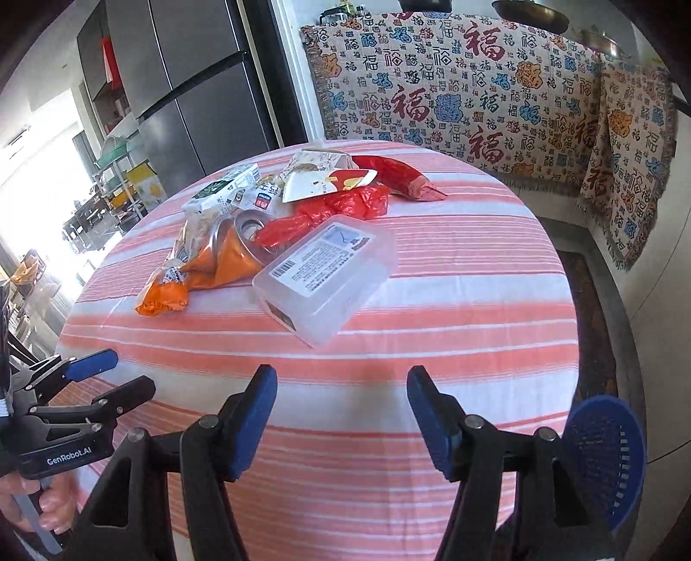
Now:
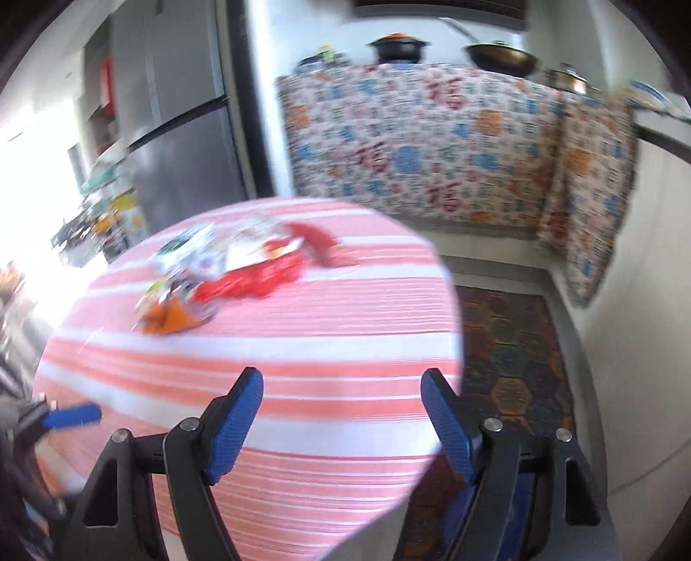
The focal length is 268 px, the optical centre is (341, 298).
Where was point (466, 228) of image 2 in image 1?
[508, 180]
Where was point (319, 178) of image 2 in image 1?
[355, 127]
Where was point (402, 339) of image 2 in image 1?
[521, 279]
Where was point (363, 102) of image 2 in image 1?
[399, 49]
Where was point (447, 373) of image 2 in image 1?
[572, 317]
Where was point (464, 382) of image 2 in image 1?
hidden
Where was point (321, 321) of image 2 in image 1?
[425, 259]
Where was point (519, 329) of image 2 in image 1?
hidden
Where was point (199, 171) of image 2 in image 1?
[221, 129]
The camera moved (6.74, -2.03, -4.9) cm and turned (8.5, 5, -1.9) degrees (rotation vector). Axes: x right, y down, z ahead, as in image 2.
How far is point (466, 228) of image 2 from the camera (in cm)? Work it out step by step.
Same point in image 1: (508, 180)
Lens distortion: too large to triangulate
Depth by eye ≈ 85.2 cm
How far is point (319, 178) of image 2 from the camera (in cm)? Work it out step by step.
Same point in image 1: (355, 127)
Lens distortion: too large to triangulate
Depth by eye ≈ 89.0 cm
